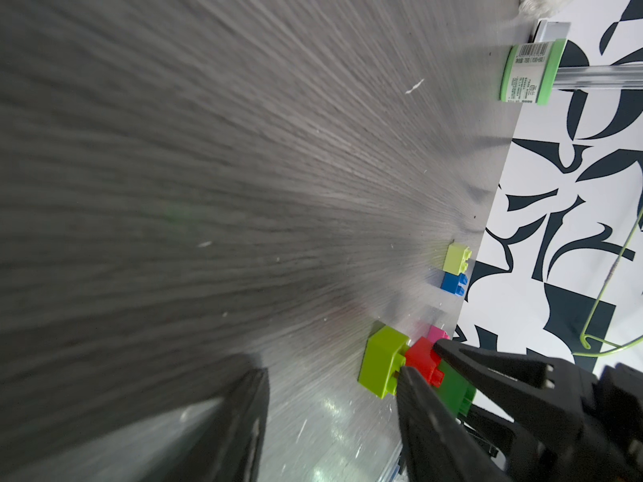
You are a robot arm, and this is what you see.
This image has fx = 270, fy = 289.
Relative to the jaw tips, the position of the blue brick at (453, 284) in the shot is higher.
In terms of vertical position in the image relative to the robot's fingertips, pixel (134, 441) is further down.
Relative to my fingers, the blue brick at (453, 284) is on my right.
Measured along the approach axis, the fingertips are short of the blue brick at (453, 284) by 23 cm.
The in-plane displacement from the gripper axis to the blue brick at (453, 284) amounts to 17 cm to the right and 13 cm down.
